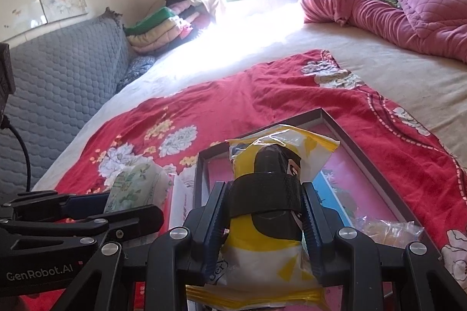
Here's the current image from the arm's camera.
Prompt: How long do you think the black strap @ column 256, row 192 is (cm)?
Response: 3.2 cm

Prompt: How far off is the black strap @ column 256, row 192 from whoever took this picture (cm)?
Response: 9.8 cm

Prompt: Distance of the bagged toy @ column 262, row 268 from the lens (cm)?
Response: 7.8 cm

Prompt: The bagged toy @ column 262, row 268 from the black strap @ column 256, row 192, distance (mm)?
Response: 32 mm

